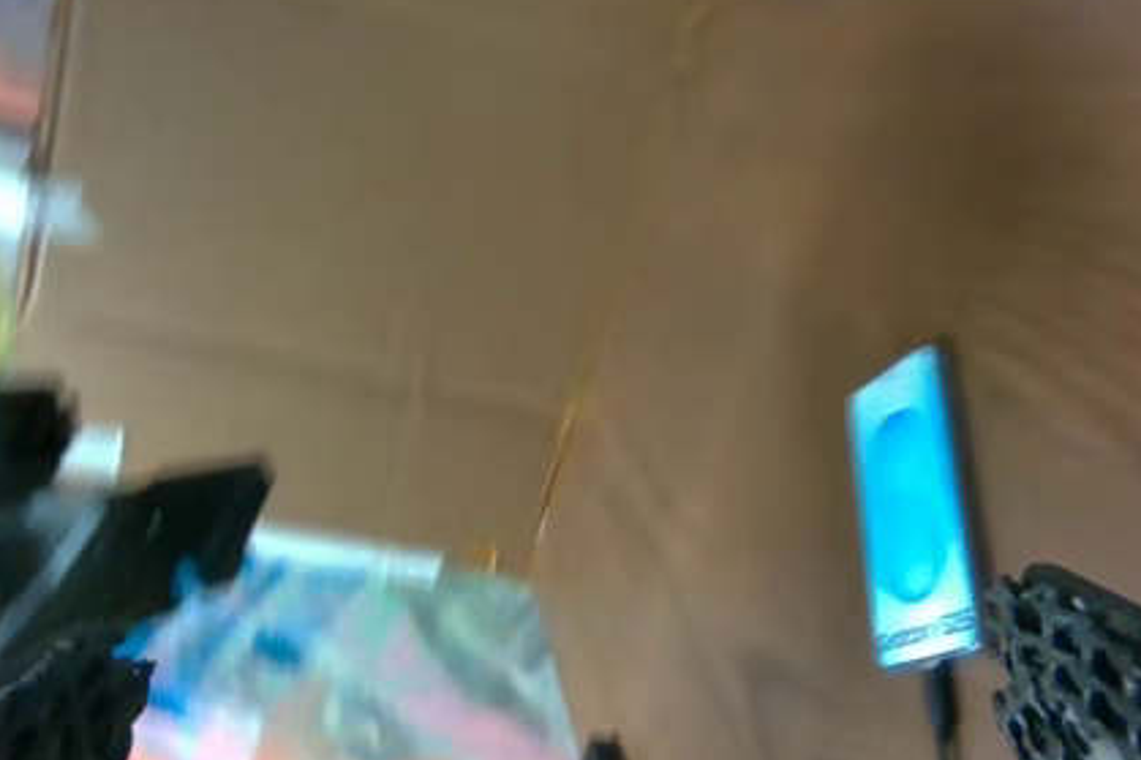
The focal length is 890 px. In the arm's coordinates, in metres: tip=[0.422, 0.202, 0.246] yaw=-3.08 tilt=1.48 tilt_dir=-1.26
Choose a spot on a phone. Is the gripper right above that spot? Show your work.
Phone: at (924, 587)
Going straight down, the gripper lands: right of the image
Offset right in the image ≈ -0.173 m
Offset up in the image ≈ 0.179 m
Image right, in the arm's axes = (cos(yaw), sin(yaw)) = (cos(-3.08), sin(-3.08)) = (-0.998, -0.062)
Image up, in the arm's axes = (-sin(yaw), cos(yaw)) = (0.062, -0.998)
Move = offset right · image right + offset up · image up = -0.173 · (-0.998, -0.062) + 0.179 · (0.062, -0.998) = (0.184, -0.168) m
New position = tip + move = (0.422, 0.202) + (0.184, -0.168) = (0.606, 0.034) m
Distance to move = √(0.184² + (-0.168)²) = 0.249 m
Lined up (within 0.02 m)? 0.249 ≥ 0.02, so no
